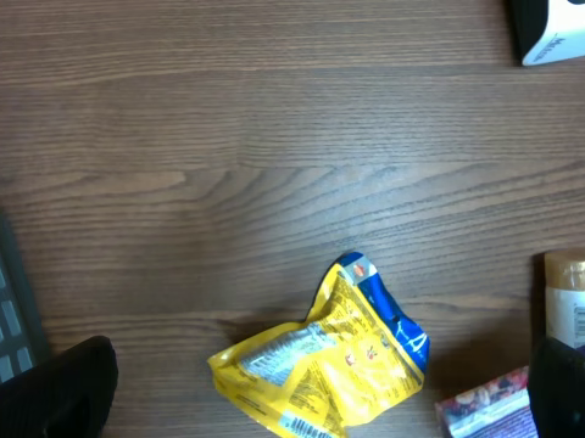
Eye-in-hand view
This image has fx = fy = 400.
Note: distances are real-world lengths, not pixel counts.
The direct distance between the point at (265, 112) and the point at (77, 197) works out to eighteen centimetres.
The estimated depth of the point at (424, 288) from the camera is thirty-five centimetres.
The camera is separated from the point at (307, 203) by thirty-five centimetres.
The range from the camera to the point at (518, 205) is thirty-five centimetres.
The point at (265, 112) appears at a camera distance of thirty-six centimetres.
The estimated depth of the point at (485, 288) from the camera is thirty-five centimetres.
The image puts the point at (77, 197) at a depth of thirty-five centimetres.
